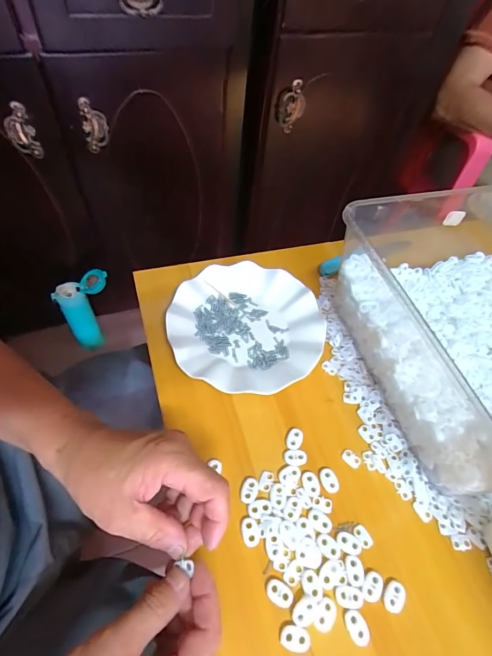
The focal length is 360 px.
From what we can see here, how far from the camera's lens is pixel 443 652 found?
28.8 centimetres

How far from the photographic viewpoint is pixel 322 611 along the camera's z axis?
29.4cm

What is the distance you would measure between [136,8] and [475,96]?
72.0 centimetres

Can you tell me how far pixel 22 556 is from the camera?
0.36 metres

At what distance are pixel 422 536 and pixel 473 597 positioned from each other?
5.7 centimetres

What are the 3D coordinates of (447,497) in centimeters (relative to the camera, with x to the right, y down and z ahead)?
(19.6, 16.5, 35.2)

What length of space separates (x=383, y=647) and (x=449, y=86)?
102.1 cm

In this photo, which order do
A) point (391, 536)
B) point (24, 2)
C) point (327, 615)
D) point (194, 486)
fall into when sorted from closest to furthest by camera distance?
point (194, 486) < point (327, 615) < point (391, 536) < point (24, 2)

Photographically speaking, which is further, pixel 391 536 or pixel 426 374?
pixel 426 374

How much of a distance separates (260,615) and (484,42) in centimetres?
111.7

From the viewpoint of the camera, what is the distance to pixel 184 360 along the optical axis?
394 mm

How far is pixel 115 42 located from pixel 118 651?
0.70 meters

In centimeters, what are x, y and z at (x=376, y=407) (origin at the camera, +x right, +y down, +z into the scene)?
(14.5, 8.7, 40.0)

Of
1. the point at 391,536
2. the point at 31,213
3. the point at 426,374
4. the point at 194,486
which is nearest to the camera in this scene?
the point at 194,486

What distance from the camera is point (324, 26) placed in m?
0.57

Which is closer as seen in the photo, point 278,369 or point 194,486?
point 194,486

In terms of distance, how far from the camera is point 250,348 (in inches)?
16.94

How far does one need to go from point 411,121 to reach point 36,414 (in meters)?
1.04

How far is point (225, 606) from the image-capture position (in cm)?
29.3

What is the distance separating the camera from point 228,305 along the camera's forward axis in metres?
0.46

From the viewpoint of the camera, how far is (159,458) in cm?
25.7

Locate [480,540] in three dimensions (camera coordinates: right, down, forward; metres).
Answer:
(0.220, 0.198, 0.338)

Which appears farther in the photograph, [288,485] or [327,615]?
[288,485]
